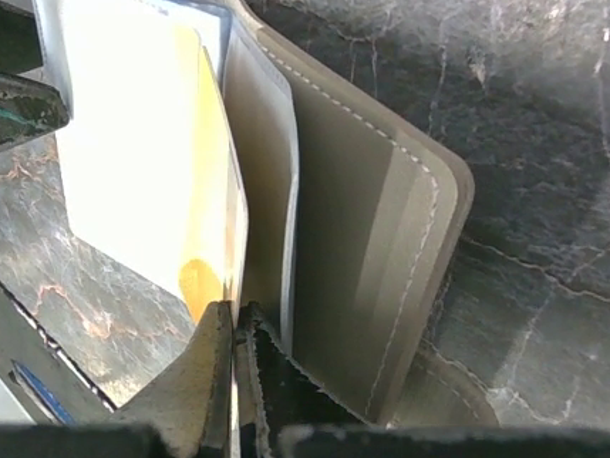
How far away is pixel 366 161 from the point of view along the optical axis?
0.122m

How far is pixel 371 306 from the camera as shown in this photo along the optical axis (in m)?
0.128

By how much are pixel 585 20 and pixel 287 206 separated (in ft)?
0.201

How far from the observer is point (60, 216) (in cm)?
25.8

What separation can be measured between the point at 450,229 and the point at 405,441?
0.269 feet

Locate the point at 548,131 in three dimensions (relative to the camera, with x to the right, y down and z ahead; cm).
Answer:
(4.0, -1.6, 10.7)

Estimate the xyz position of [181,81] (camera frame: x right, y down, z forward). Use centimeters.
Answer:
(-3.1, -3.7, 15.3)

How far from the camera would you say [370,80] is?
12.6cm

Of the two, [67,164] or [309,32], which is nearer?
[309,32]

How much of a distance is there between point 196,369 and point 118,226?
11.0cm

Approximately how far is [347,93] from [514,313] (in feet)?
0.177

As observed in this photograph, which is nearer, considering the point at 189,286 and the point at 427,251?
the point at 427,251

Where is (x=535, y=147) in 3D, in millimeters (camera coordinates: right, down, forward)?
(39, -14, 109)

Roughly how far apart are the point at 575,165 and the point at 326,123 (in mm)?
46

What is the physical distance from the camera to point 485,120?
0.113 meters

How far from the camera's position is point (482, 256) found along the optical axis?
0.407 ft

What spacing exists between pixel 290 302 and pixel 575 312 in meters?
0.055

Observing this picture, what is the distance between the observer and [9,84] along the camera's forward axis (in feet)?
0.542

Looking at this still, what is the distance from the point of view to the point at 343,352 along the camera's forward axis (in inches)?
5.44

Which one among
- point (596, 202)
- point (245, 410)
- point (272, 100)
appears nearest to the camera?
point (245, 410)

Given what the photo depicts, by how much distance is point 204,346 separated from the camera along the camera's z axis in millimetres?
110

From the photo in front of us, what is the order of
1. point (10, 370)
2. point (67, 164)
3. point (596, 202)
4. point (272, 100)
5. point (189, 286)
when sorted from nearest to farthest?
point (596, 202) → point (272, 100) → point (189, 286) → point (67, 164) → point (10, 370)

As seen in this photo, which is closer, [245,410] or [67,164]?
[245,410]
